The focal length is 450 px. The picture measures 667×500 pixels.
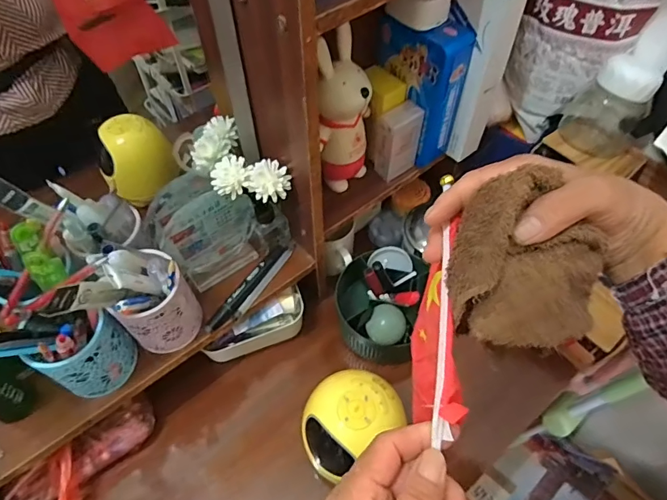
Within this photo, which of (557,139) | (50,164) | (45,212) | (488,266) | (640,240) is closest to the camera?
(488,266)

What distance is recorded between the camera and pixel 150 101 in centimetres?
157.7

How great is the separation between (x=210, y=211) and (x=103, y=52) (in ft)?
1.136

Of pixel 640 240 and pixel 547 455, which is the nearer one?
pixel 640 240

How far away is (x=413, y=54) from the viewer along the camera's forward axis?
1.719 ft

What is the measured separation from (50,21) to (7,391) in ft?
1.900

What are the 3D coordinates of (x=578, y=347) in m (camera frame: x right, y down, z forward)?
(0.337, 0.134, 0.616)

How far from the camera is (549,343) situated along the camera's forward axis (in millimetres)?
244

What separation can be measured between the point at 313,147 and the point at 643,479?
999 millimetres

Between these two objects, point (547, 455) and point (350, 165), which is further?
point (547, 455)

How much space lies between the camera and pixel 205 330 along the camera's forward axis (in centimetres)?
55.3

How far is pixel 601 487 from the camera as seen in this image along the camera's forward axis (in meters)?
0.933

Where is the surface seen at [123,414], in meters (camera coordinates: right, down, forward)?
(-0.269, 0.211, 0.575)

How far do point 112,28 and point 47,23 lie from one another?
0.522 ft

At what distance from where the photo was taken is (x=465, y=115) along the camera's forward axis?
584 mm

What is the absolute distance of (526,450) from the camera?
102.6cm

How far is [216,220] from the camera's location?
1.783 feet

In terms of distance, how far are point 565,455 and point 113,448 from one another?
3.039 feet

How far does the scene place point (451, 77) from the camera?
53.0 cm

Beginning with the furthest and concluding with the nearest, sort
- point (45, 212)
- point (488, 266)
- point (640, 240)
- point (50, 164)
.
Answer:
1. point (50, 164)
2. point (45, 212)
3. point (640, 240)
4. point (488, 266)

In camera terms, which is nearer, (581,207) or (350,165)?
(581,207)

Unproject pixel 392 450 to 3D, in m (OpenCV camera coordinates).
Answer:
(0.031, 0.105, 0.235)

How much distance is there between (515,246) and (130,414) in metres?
0.537
